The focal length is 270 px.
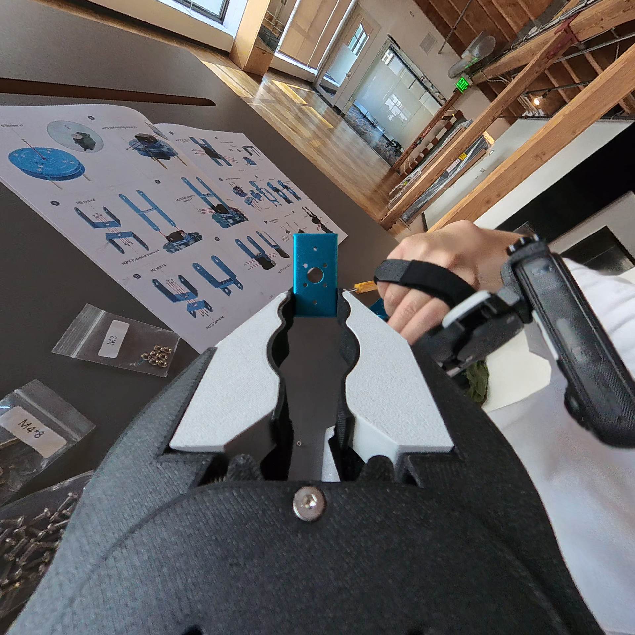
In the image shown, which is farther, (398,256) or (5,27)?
(5,27)

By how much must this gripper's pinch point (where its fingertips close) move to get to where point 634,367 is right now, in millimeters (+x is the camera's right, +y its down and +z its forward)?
(285, 59, 87)

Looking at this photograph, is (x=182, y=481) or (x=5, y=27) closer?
(x=182, y=481)

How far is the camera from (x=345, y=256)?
0.485 metres

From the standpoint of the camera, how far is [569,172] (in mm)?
3779

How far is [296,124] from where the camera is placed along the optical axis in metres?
4.931

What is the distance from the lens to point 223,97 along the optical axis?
0.572 m

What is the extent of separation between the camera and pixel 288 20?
4911mm

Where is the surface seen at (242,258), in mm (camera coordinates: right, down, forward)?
(-85, -67, 302)

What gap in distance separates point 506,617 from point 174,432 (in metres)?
0.071

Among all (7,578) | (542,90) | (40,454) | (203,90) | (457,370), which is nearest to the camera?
(7,578)

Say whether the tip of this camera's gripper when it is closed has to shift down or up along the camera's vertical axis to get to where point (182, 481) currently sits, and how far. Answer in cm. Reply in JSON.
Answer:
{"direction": "down", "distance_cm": 5.0}

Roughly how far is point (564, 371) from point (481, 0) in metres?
7.305

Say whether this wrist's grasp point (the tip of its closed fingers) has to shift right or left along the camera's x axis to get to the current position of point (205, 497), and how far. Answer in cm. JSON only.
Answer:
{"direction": "left", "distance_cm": 2.1}

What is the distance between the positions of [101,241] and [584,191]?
5.655 meters

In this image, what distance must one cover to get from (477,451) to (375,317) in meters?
0.059

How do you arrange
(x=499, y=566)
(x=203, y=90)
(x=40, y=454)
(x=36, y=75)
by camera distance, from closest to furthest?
1. (x=499, y=566)
2. (x=40, y=454)
3. (x=36, y=75)
4. (x=203, y=90)

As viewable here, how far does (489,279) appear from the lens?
9.98 inches

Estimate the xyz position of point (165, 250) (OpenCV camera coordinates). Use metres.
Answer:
(-0.143, -0.063, 0.251)

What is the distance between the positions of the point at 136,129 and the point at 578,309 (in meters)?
0.439

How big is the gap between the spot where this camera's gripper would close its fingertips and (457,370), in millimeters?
159

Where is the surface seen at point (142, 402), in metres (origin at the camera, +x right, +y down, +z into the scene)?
(-0.115, 0.056, 0.175)

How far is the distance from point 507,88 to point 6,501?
5.068m

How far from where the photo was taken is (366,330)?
0.102 meters

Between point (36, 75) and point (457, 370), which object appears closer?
point (457, 370)

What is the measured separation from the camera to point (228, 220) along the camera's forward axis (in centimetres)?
31.8

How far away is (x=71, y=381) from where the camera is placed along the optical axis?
0.521ft
